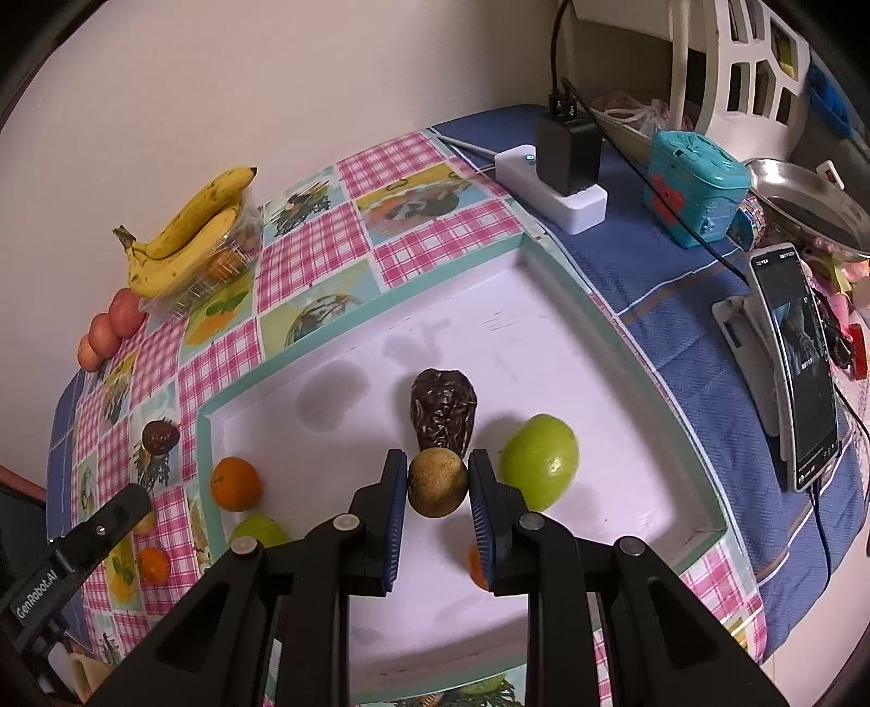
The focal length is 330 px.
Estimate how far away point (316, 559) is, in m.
0.062
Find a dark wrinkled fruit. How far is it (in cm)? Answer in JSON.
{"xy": [442, 410], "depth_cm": 17.0}
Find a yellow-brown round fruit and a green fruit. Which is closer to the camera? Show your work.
Yellow-brown round fruit: pixel (437, 481), depth ≈ 10.9 cm
Green fruit: pixel (538, 462), depth ≈ 14.2 cm
Comparison: 10.9 < 14.2
Closer: yellow-brown round fruit
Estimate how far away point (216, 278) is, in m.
0.316
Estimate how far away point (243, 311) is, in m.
0.283
